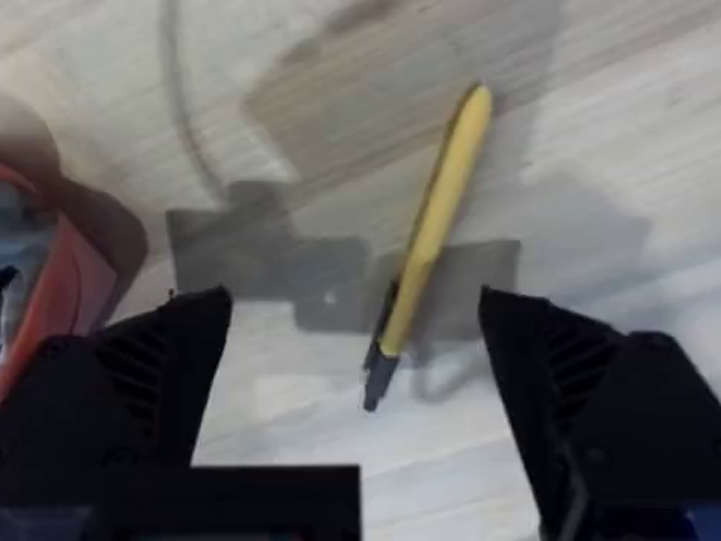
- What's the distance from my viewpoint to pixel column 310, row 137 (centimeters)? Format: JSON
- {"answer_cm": 20.3}
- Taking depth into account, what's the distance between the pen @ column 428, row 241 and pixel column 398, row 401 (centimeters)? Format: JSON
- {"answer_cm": 8.7}
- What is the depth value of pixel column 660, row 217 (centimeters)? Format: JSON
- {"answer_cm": 21.3}
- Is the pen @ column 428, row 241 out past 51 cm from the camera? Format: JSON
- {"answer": false}
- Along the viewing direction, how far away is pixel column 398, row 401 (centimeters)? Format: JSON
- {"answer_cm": 25.8}
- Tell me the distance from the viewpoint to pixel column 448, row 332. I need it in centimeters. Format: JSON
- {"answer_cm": 24.0}
